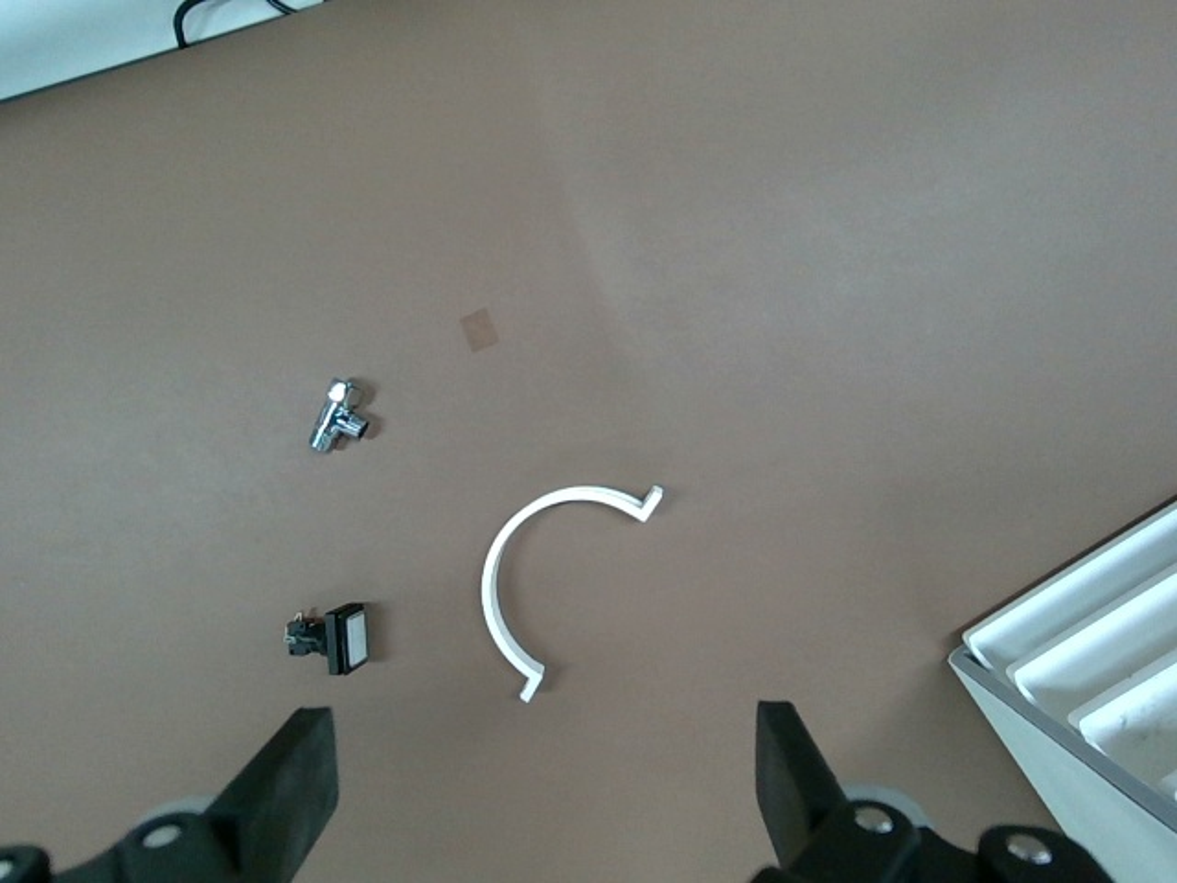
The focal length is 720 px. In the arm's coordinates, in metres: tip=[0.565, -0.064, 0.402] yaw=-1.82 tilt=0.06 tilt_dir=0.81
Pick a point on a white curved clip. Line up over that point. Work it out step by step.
White curved clip: at (628, 504)
Where the gripper would land: (606, 498)
Error right in the image: about 0.017 m
Error up in the image: about -0.005 m
Image right, in the arm's axes = (cos(yaw), sin(yaw)) = (cos(-1.82), sin(-1.82)) = (-0.247, -0.969)
Image up, in the arm's axes = (-sin(yaw), cos(yaw)) = (0.969, -0.247)
Move = error right * image right + error up * image up = 0.017 * (-0.247, -0.969) + (-0.005) * (0.969, -0.247) = (-0.009, -0.015) m
Goal = tip + move = (0.565, -0.064) + (-0.009, -0.015) = (0.556, -0.079) m
Distance to move = sqrt((-0.009)^2 + (-0.015)^2) = 0.017 m
Lined up to begin with (within 0.02 m)? 0.017 < 0.02, so yes
